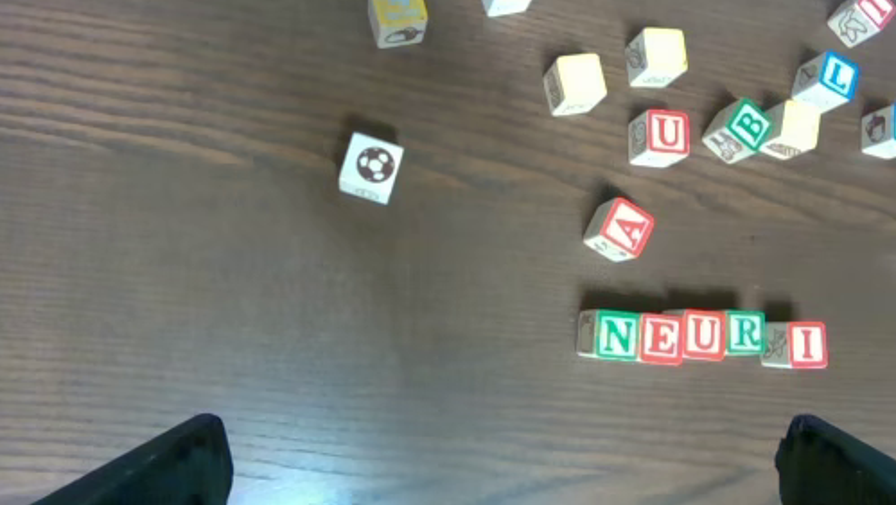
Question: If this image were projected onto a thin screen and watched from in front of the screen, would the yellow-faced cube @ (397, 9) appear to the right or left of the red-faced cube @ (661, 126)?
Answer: left

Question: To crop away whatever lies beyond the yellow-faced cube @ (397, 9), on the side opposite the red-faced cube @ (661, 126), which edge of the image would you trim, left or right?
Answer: left

